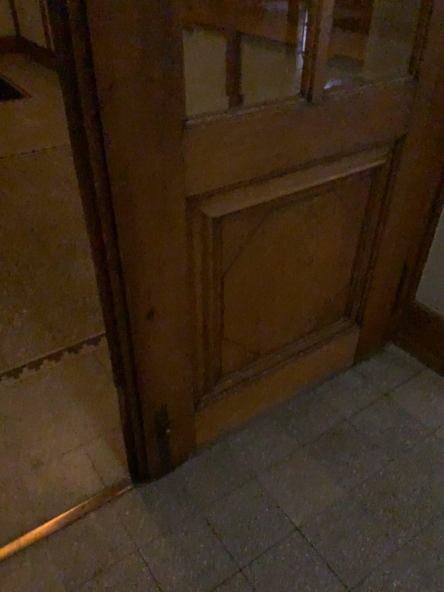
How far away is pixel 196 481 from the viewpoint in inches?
59.6

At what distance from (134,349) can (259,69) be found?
231 centimetres

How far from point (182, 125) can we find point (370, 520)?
120 cm

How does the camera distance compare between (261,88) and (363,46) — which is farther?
(261,88)

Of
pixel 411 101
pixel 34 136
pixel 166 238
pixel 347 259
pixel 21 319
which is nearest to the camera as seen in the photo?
pixel 166 238

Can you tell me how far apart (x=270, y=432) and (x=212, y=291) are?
644 millimetres

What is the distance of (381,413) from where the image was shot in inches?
68.1

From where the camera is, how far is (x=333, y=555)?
1.33 meters

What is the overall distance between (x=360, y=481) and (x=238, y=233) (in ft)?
2.88

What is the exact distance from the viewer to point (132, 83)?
34.1 inches

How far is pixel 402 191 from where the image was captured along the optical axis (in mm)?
1524

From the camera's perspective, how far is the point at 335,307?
1.65 meters

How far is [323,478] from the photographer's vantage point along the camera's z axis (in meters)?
1.52

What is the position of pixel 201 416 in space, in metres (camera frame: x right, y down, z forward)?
(-0.06, 0.39, 1.52)

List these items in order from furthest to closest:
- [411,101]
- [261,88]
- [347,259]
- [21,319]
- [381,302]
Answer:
1. [261,88]
2. [21,319]
3. [381,302]
4. [347,259]
5. [411,101]

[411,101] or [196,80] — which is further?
[196,80]

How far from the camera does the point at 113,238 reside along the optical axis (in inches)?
40.1

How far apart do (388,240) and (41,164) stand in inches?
111

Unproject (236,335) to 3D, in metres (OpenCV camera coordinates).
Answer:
(0.04, 0.13, 1.42)

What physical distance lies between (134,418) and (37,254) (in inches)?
60.2

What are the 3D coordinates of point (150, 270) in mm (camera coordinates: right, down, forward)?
(-159, -43, 1103)

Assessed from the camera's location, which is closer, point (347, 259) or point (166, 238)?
point (166, 238)

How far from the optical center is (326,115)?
117 cm
